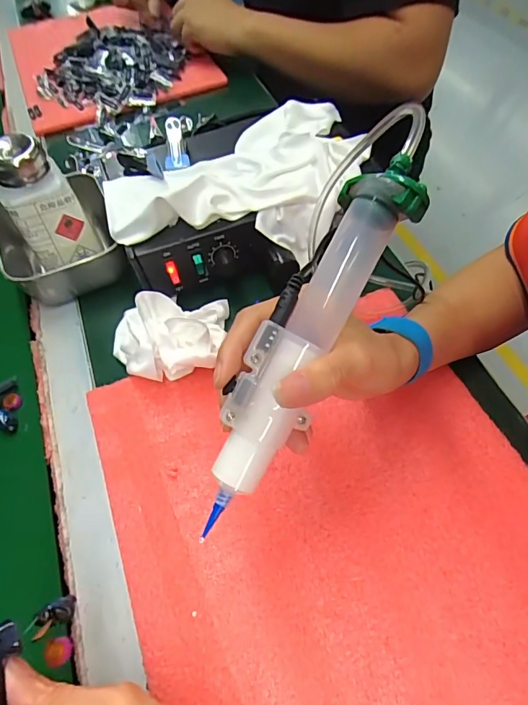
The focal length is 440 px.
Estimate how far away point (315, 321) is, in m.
0.200
